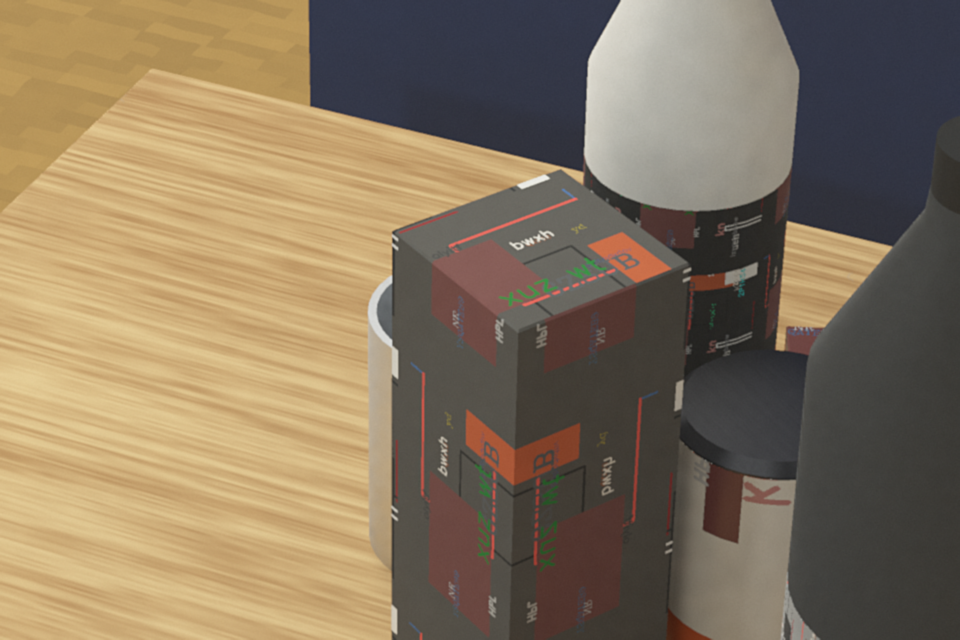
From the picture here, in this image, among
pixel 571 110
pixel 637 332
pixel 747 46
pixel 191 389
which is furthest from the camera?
pixel 571 110

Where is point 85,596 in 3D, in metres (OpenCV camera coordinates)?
(-0.147, 0.103, 1.164)

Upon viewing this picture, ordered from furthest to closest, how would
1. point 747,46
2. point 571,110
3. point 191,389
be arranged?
point 571,110 > point 191,389 > point 747,46

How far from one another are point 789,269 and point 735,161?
0.840 feet

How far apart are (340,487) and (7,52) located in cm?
196.2

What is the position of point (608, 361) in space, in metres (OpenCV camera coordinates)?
(0.042, 0.014, 1.016)

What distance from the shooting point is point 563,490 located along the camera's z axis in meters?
1.03

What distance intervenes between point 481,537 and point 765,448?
102 mm

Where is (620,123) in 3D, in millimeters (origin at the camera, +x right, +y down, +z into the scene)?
(50, -70, 1105)

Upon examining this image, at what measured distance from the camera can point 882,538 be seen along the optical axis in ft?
2.87

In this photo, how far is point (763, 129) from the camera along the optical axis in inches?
43.43

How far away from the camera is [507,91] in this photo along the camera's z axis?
5.413 feet

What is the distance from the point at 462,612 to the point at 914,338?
0.893ft

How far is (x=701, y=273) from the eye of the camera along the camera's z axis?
1.13 meters

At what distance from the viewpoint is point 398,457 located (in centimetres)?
107.9

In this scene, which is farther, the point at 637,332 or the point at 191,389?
the point at 191,389

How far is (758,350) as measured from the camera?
1.11 meters

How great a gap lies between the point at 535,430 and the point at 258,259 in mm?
366

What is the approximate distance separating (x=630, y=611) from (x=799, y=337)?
0.21 metres

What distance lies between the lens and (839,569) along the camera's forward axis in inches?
35.16

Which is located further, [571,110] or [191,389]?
[571,110]

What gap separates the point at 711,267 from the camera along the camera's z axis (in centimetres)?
112.7
